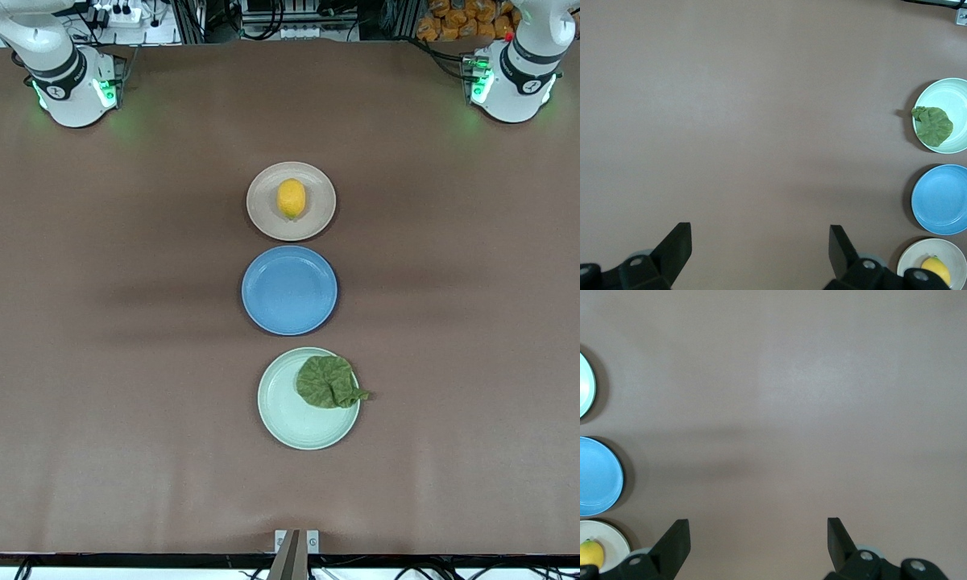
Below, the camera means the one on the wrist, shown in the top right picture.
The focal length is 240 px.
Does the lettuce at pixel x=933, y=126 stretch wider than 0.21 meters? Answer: No
